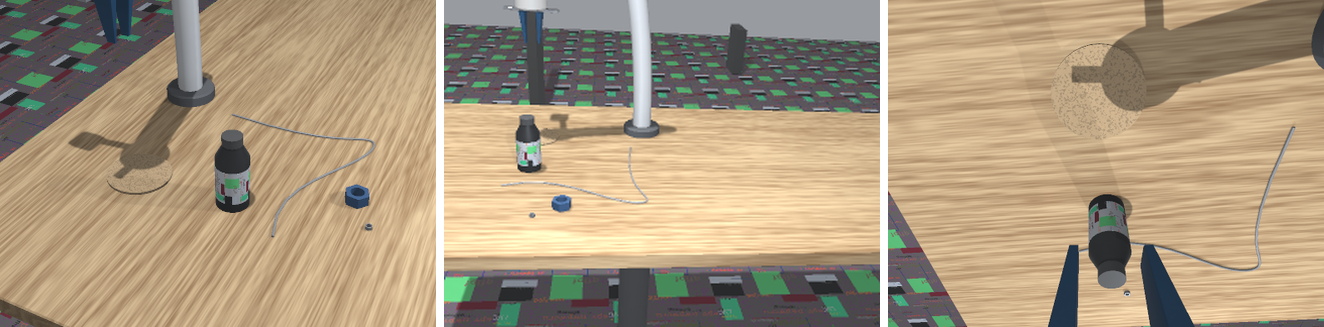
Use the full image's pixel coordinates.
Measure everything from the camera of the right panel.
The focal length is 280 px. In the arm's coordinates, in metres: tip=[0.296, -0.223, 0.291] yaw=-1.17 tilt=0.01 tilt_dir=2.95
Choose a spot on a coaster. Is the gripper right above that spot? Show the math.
Coaster: pixel (1098, 91)
Where the gripper would land: (1097, 89)
Offset right in the image ≈ 0.001 m
Offset up in the image ≈ -0.002 m
Image right, in the arm's axes = (cos(yaw), sin(yaw)) = (cos(-1.17), sin(-1.17)) = (0.390, -0.921)
Image up, in the arm's axes = (-sin(yaw), cos(yaw)) = (0.921, 0.390)
Move = offset right · image right + offset up · image up = 0.001 · (0.390, -0.921) + (-0.002) · (0.921, 0.390) = (-0.001, -0.002) m
New position = tip + move = (0.296, -0.223) + (-0.001, -0.002) = (0.295, -0.225) m
Length of the move = √((-0.001)² + (-0.002)²) = 0.002 m
Lined up (within 0.02 m)? 0.002 < 0.02, so yes
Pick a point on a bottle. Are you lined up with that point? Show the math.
Bottle: pixel (1108, 240)
Where the gripper would land: (1097, 89)
Offset right in the image ≈ 0.014 m
Offset up in the image ≈ -0.142 m
Image right, in the arm's axes = (cos(yaw), sin(yaw)) = (cos(-1.17), sin(-1.17)) = (0.390, -0.921)
Image up, in the arm's axes = (-sin(yaw), cos(yaw)) = (0.921, 0.390)
Move = offset right · image right + offset up · image up = 0.014 · (0.390, -0.921) + (-0.142) · (0.921, 0.390) = (-0.125, -0.068) m
New position = tip + move = (0.296, -0.223) + (-0.125, -0.068) = (0.171, -0.291) m
Length of the move = √((-0.125)² + (-0.068)²) = 0.142 m
Lined up (within 0.02 m)? 0.142 ≥ 0.02, so no
